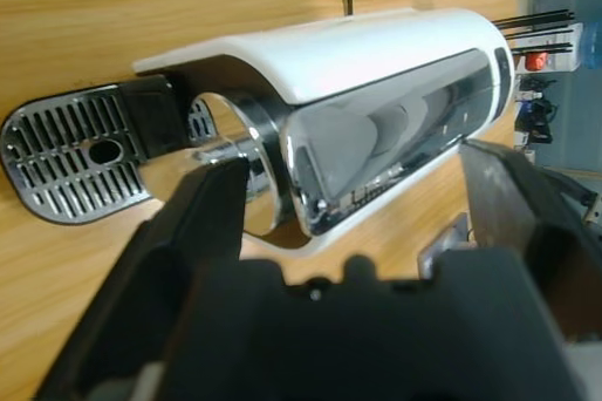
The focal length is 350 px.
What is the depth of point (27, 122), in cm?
20.3
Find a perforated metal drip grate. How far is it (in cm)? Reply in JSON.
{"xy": [70, 154], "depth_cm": 22.0}
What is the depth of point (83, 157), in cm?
22.6
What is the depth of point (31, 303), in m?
0.235
